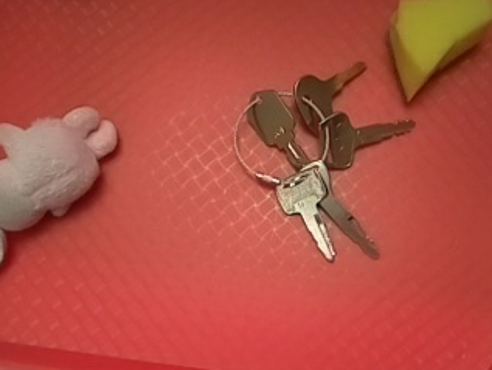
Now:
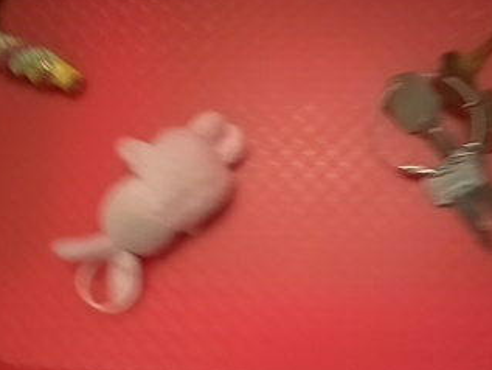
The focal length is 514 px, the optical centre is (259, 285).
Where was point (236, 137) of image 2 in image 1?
[109, 133]
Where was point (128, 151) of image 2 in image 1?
[3, 134]
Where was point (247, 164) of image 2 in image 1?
[116, 158]
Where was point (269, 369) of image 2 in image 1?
[117, 349]
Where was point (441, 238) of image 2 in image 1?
[286, 243]
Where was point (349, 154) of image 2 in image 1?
[212, 159]
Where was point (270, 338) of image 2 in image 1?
[122, 320]
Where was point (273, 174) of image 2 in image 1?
[141, 170]
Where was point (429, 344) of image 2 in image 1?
[265, 339]
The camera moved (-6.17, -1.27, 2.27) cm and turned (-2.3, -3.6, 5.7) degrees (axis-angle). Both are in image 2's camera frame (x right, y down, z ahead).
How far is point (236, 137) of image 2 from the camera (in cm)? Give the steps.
Same point in image 1: (109, 133)
Lens distortion: small
Without the rotation = (109, 133) rotated by (2.3, 3.6, -5.7) degrees = (127, 127)
Shift in x = 127 - 236 = -109 px
Pixels from centre = 127 - 259 = -132 px
Depth = (focal length × move right - pixels from centre × move ahead) / shift = (514 × (-6.17) - (-132) × 2.27) / (-109) = (-3171.38 - (-299.64)) / (-109) = -2871.74 / (-109) = 26.3 cm
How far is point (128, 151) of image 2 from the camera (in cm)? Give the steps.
Same point in image 1: (3, 134)
Lens distortion: too large to triangulate
Depth by eye ≈ 24.0 cm
